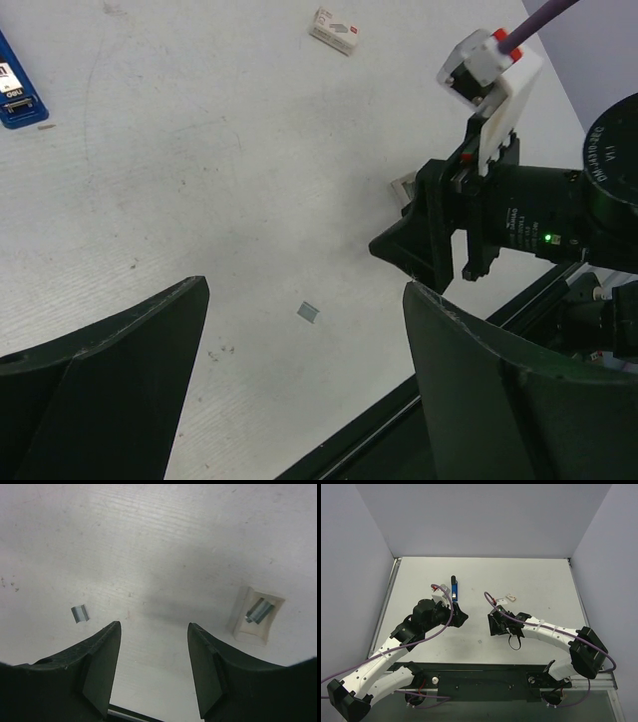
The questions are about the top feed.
Input: Camera distance of the white staple box @ (336, 30)?
Output: About 43.3 centimetres
Input: I want to know how far the short silver staple strip @ (310, 312) is from the camera.
Output: About 37.5 centimetres
Input: Which one's further back, the surface at (258, 304) or the surface at (468, 417)?
Output: The surface at (258, 304)
